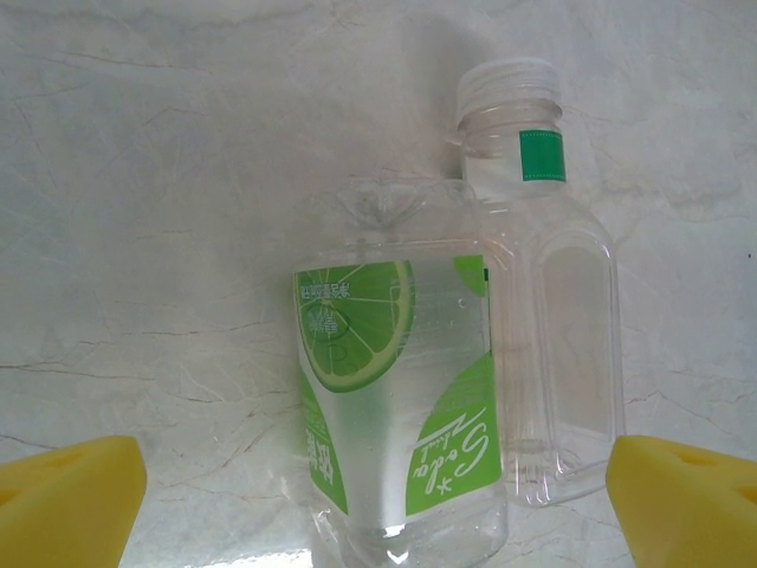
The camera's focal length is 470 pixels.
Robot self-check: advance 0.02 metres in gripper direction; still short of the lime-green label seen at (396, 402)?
Yes
